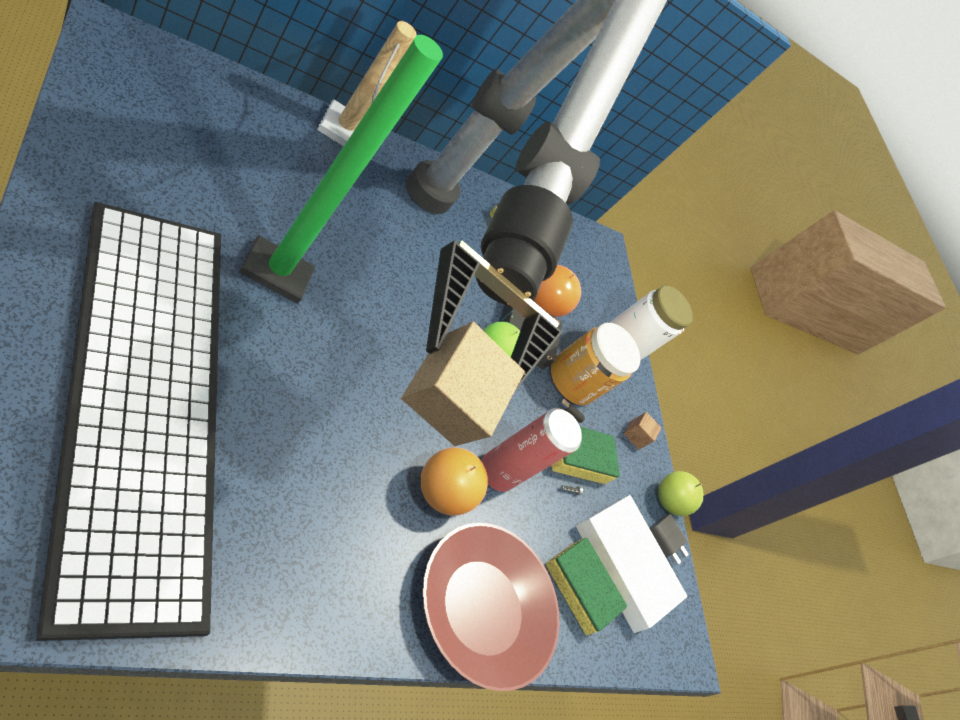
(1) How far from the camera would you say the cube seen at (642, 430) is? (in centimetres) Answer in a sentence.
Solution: The photo places the cube seen at (642, 430) at a depth of 109.4 centimeters.
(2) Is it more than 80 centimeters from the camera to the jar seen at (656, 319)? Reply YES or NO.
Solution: YES.
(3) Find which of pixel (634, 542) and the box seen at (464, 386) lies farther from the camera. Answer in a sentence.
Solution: Between the box seen at (464, 386) and pixel (634, 542), the one that lies farther from the camera is pixel (634, 542).
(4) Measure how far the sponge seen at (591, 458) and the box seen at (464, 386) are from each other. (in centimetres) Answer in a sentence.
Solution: The box seen at (464, 386) lies at a distance from the sponge seen at (591, 458) of about 45.6 centimeters.
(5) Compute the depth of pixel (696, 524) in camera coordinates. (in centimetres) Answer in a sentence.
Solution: The camera is separated from pixel (696, 524) by 245.2 centimeters.
